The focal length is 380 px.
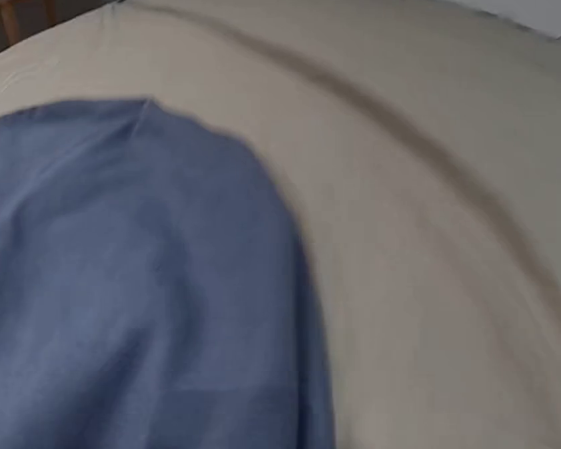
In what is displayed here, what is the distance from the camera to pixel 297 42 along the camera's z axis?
38.5cm

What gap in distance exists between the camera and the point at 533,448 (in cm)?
9.3

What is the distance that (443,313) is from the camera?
0.13 m

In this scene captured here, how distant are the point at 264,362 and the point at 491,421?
0.08m

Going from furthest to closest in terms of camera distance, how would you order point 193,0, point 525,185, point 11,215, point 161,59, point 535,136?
point 193,0, point 161,59, point 535,136, point 525,185, point 11,215

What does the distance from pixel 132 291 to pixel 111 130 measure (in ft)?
0.40

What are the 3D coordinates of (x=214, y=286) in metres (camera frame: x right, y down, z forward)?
(-0.024, 0.022, 0.135)

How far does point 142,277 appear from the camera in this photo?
0.447ft

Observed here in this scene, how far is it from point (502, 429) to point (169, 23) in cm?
56.7

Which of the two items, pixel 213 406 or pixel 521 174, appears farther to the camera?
pixel 521 174

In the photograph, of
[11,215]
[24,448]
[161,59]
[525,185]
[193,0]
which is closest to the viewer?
[24,448]

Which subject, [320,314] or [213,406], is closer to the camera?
[213,406]

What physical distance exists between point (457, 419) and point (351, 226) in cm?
8.9

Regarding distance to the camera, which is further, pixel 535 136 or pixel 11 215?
pixel 535 136

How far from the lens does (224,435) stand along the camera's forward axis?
3.78 inches

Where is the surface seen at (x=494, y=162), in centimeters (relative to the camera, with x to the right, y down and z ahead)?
(13.4, -4.3, 21.7)

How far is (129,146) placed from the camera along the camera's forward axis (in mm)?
202

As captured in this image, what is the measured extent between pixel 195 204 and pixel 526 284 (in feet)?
0.49

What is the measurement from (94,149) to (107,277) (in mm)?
95

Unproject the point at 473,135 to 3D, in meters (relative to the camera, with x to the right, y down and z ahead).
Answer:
(0.133, -0.064, 0.241)

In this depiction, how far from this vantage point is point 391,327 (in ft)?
0.41

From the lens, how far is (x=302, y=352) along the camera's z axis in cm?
12.0

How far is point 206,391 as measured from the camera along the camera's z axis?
4.20 inches
